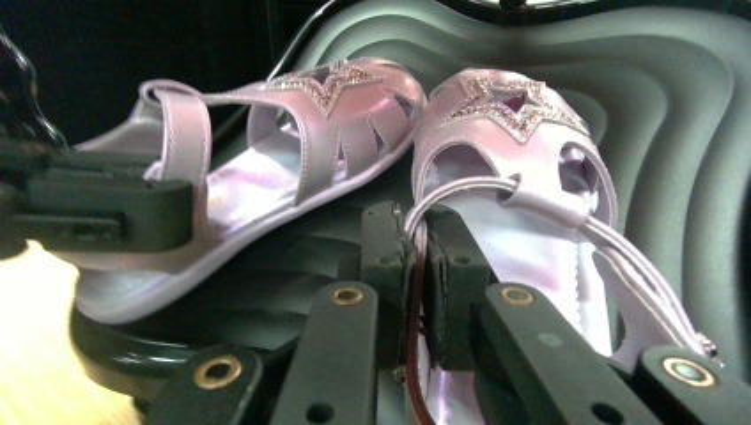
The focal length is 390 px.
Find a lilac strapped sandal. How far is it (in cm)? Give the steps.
Pixel: (332, 119)
Opposite edges: (179, 83), (269, 229)
Size in the image = √((269 − 179)² + (229 − 83)²) = 172 px
Real size ≈ 6.7 cm
Depth = focal length × real size / size in the image = 390 × 6.7 / 172 = 15.2 cm
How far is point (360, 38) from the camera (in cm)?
26.3
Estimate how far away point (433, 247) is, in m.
0.09
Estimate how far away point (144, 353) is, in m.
0.15
